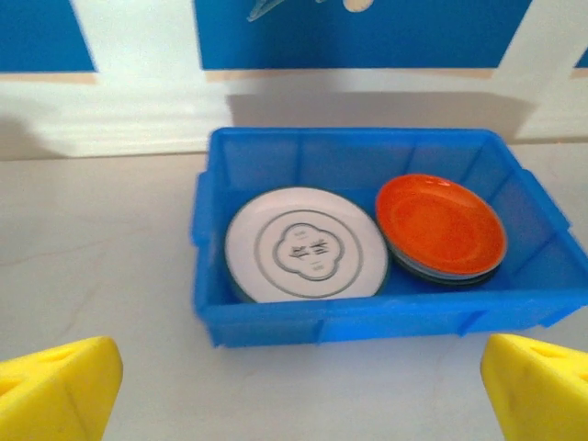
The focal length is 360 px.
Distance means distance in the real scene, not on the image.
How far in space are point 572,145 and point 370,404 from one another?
1.935ft

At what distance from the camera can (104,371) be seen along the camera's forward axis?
0.289ft

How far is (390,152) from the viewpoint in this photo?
1.510 feet

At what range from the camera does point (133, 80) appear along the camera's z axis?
0.45 m

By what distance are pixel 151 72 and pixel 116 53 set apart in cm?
4.2

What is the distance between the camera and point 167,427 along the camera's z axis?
307 millimetres

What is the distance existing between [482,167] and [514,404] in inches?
17.57

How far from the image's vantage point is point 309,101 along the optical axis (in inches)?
20.20

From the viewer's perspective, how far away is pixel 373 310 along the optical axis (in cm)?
28.5

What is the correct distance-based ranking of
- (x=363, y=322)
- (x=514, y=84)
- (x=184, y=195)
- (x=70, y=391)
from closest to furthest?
(x=70, y=391) < (x=363, y=322) < (x=184, y=195) < (x=514, y=84)

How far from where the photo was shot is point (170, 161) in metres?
0.53

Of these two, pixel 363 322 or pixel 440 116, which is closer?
pixel 363 322

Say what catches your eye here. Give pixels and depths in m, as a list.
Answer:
- bin (368,322): 0.314 m

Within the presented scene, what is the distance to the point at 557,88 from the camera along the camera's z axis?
56.0cm

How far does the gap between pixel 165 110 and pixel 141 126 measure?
44mm

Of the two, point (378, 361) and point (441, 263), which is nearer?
point (378, 361)

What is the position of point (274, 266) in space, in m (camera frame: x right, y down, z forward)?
(-0.021, 0.050, 0.383)

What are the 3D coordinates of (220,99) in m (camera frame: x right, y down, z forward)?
(-0.100, -0.163, 0.490)
